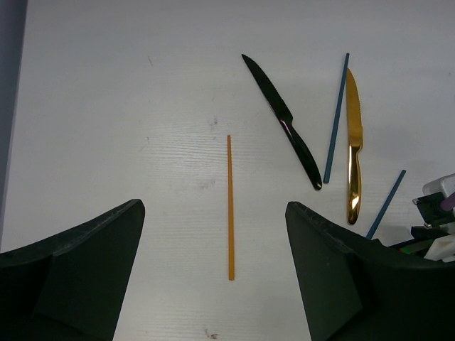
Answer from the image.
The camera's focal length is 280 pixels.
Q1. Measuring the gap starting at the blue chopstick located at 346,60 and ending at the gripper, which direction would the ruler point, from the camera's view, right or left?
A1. Left

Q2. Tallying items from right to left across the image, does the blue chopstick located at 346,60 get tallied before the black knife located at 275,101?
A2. Yes

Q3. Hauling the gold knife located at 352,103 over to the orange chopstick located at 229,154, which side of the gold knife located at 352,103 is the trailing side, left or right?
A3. Right

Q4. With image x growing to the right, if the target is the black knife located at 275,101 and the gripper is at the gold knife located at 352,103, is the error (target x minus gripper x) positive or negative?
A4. Negative

